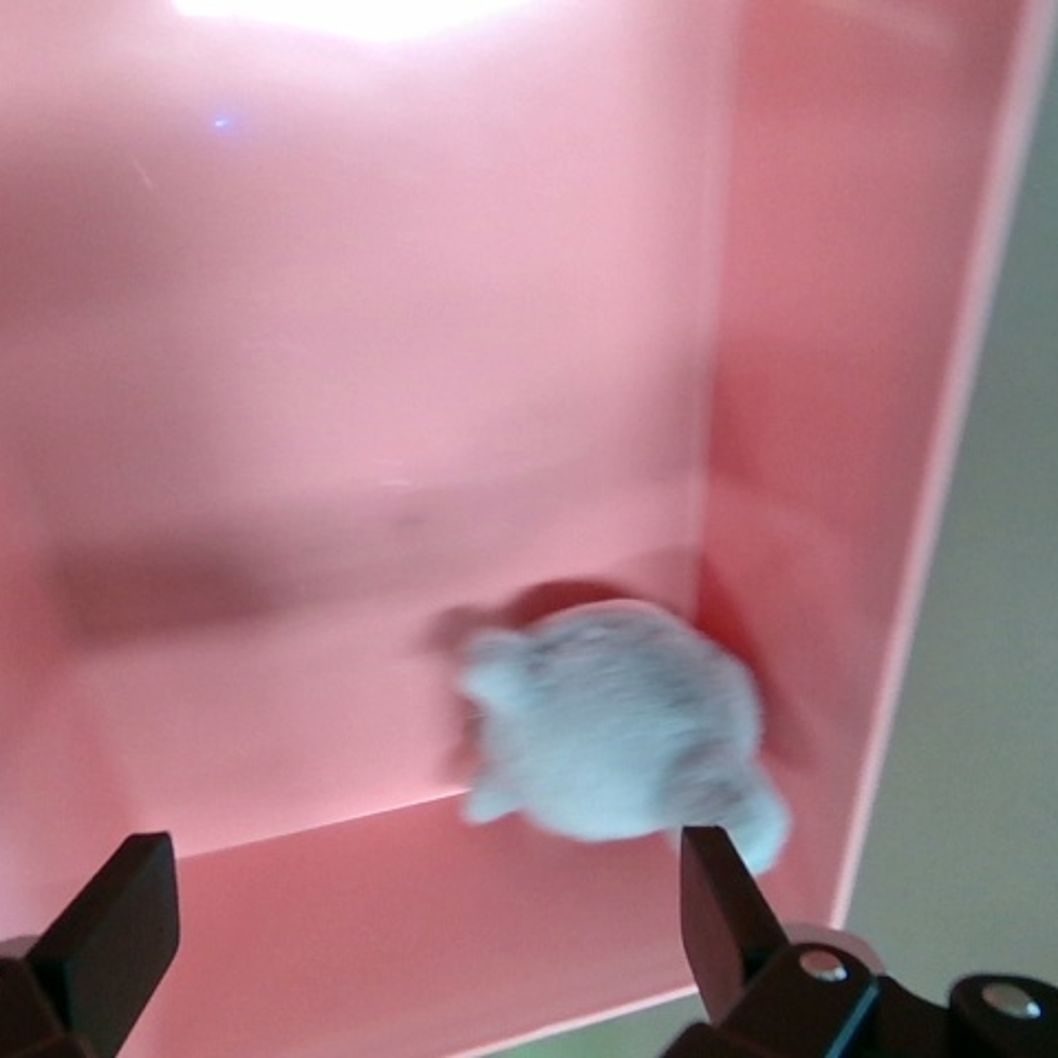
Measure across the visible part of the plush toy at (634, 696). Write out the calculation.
Real size ≈ 7.7 cm
Opposite edges: (609, 839), (651, 604)
Size in pixels = sqrt((651 - 609)^2 + (839 - 604)^2) = 239 px
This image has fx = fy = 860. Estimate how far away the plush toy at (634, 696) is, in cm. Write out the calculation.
Distance from the camera = focal length * real size / size in pixels = 860 * 7.7 / 239 = 27.7 cm
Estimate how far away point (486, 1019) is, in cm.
27.5
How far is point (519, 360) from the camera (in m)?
0.264
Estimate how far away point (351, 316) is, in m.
0.245
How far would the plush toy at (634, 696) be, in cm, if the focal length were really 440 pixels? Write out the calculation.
Distance from the camera = focal length * real size / size in pixels = 440 * 7.7 / 239 = 14.2 cm
